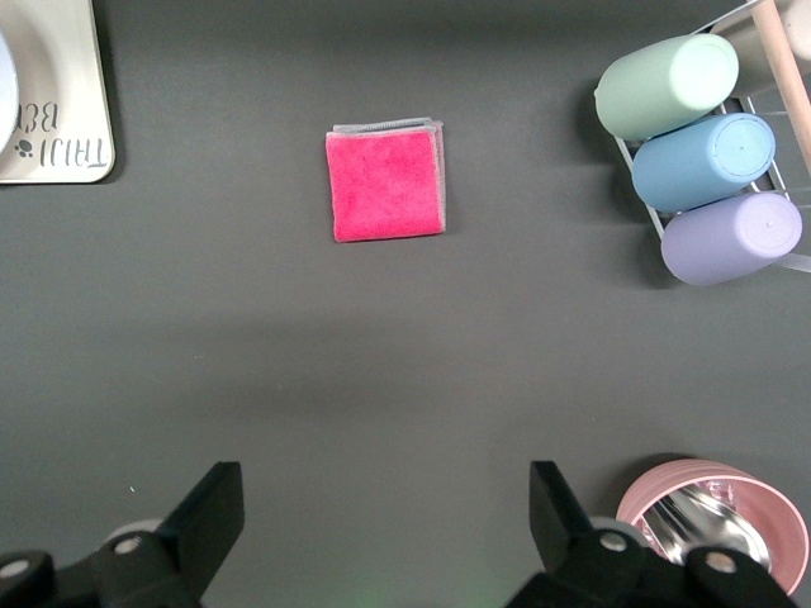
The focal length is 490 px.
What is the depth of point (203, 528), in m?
0.125
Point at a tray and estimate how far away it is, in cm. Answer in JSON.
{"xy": [58, 89], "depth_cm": 53.2}
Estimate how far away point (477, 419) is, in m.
0.594
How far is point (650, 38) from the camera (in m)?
0.489
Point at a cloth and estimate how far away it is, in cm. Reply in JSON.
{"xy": [385, 183], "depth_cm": 51.8}
